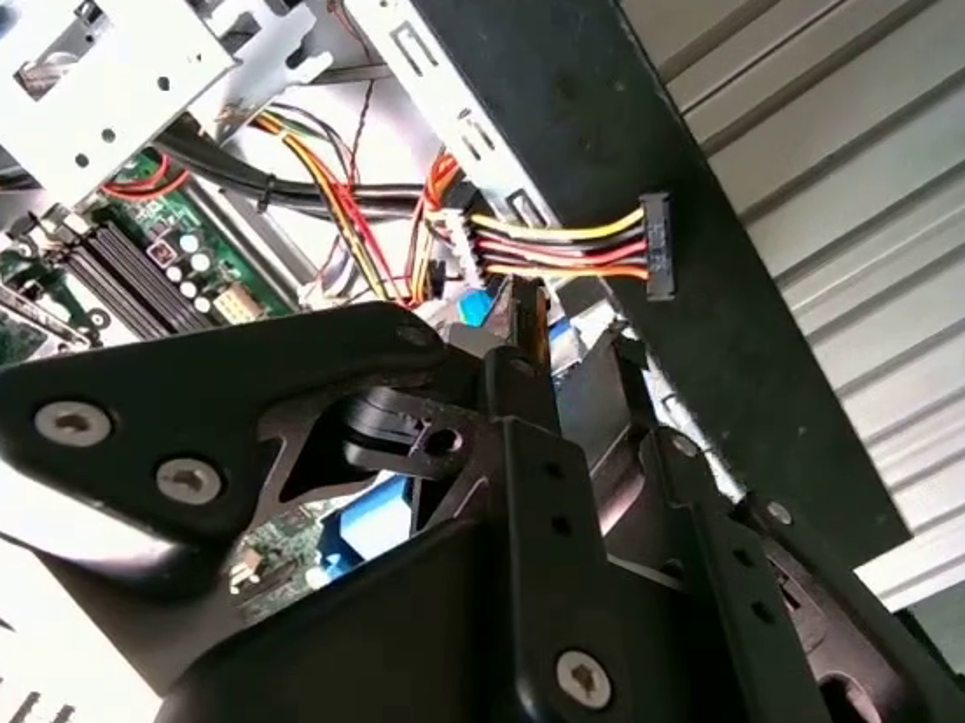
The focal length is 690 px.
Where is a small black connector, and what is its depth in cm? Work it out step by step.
Pixel: (656, 205)
Endpoints: (654, 192), (662, 299)
Apparent span = sqrt((662 - 654)^2 + (299 - 192)^2) = 107 px
Physical span ≈ 2.4 cm
Distance = focal length * physical span / apparent span = 690 * 2.4 / 107 = 15.5 cm
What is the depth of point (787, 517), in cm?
12.0
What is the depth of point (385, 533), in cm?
23.6
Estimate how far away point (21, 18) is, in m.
0.159
